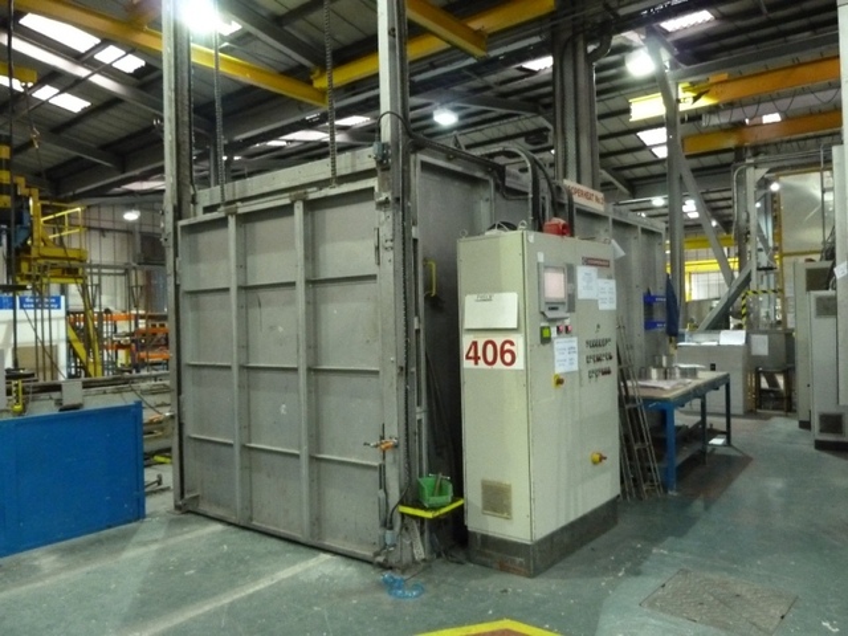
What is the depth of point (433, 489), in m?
3.824
